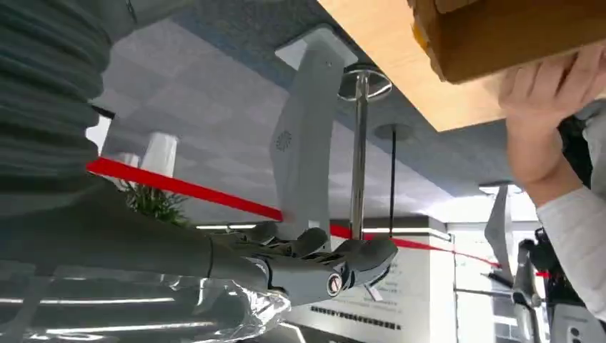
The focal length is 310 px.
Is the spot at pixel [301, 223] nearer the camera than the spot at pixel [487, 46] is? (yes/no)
no
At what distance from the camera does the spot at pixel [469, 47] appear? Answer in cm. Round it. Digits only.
22
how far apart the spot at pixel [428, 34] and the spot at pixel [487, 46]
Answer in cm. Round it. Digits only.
4
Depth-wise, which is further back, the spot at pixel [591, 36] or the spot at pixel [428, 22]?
spot at pixel [428, 22]
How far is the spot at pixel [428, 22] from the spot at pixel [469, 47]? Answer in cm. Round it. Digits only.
3
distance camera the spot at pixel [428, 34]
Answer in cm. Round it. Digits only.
21
